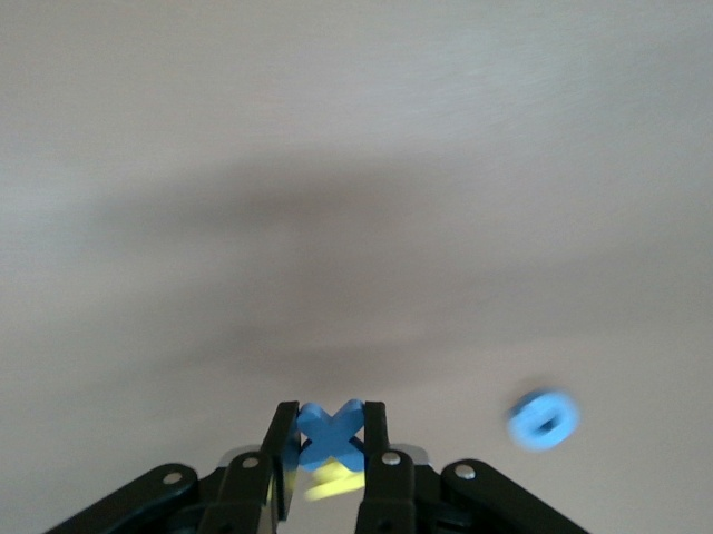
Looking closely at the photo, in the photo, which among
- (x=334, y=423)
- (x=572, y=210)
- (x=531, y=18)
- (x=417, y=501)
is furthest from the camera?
(x=572, y=210)

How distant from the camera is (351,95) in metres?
0.196

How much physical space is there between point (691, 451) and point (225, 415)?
0.263m

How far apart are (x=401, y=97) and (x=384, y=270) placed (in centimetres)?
8.2

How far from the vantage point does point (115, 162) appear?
20.7cm

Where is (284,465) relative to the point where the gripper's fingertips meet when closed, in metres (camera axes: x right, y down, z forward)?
(-0.011, -0.001, -0.036)

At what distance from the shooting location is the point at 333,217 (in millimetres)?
211

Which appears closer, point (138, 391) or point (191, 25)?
point (191, 25)

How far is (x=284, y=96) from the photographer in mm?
197

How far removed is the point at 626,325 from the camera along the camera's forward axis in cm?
22.1

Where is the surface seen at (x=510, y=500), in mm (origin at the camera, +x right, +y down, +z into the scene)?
(35, 53, 97)

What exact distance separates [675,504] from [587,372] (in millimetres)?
106

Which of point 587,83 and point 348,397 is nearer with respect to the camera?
point 587,83

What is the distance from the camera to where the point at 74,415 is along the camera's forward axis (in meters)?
0.246

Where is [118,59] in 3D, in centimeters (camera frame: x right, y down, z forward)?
(-11.0, -9.6, 19.5)

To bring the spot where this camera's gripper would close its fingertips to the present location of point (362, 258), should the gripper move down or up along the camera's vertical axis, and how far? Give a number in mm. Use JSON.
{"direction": "up", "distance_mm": 65}

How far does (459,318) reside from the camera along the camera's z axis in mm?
223

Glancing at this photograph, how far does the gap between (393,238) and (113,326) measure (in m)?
0.157

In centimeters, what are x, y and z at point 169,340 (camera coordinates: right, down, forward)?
(-10.2, 3.9, 23.2)

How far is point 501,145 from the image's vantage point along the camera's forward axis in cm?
19.9

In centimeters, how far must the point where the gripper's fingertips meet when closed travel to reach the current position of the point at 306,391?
7.6

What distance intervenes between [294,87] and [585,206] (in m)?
0.148

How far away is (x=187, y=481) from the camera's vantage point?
10.8 centimetres

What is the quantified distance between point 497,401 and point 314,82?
0.618ft

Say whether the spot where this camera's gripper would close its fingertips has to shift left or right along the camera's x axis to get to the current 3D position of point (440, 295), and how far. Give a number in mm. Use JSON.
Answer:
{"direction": "right", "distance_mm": 52}

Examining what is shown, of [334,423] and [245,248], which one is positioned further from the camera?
[245,248]

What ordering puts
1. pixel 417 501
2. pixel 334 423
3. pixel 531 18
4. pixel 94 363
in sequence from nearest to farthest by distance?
pixel 417 501 < pixel 334 423 < pixel 531 18 < pixel 94 363
